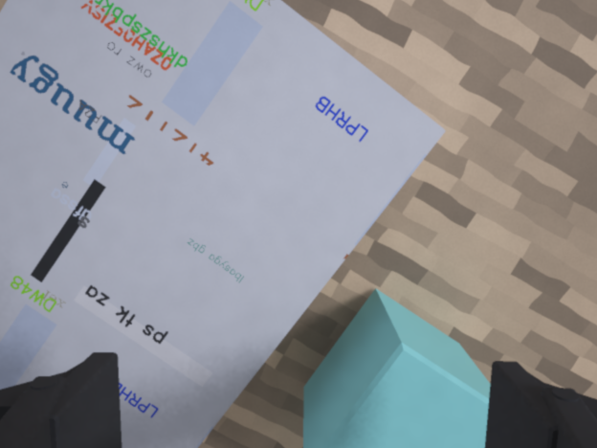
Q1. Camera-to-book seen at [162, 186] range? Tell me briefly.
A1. Estimated at 6.7in.

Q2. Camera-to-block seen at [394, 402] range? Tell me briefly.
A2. Estimated at 6.0in.

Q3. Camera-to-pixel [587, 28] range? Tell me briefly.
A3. Estimated at 7.4in.

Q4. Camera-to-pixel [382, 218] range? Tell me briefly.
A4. Estimated at 8.0in.

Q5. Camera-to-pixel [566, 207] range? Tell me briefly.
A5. Estimated at 7.9in.

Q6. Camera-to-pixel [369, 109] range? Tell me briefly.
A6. Estimated at 6.4in.

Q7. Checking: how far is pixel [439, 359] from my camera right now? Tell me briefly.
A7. Around 6.4in.

